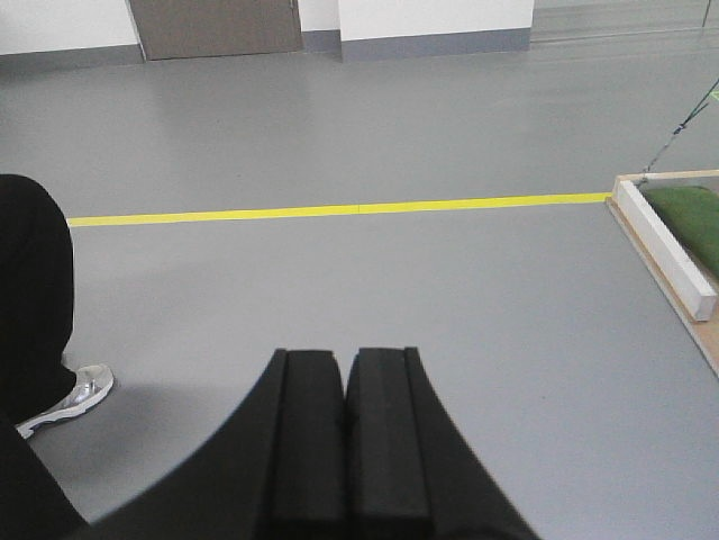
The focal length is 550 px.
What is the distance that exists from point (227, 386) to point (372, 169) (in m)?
0.999

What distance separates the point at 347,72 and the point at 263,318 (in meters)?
1.736

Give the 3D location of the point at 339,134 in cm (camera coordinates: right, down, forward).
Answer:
(-2.9, -43.3, 220.7)

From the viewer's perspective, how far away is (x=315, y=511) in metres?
0.086

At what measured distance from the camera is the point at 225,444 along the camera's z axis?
97 mm

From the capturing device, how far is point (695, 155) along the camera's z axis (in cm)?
184.2

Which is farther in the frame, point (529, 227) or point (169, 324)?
point (529, 227)

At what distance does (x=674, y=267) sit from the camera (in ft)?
4.276

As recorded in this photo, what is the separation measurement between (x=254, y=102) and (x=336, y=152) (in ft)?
2.271

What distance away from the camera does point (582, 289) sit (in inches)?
53.83

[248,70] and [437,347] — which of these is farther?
[248,70]

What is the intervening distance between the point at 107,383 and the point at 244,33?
2.361 metres

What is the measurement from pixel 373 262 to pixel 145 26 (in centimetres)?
233.2

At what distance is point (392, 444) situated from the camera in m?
0.099

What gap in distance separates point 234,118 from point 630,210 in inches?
63.98

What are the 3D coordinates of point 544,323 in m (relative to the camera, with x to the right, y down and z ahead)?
(0.454, 0.185, 1.286)

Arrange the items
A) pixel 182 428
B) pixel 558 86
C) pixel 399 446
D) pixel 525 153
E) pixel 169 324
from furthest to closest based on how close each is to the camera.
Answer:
pixel 558 86, pixel 525 153, pixel 169 324, pixel 182 428, pixel 399 446

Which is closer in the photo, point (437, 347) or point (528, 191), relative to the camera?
point (437, 347)

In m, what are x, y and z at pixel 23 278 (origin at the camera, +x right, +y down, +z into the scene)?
(-0.553, 0.060, 0.956)

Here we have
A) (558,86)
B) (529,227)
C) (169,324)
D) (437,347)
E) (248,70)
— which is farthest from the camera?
(248,70)

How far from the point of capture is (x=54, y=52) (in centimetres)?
320.3

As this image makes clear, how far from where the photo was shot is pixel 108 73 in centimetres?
310.1

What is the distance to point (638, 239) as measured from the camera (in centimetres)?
148.7
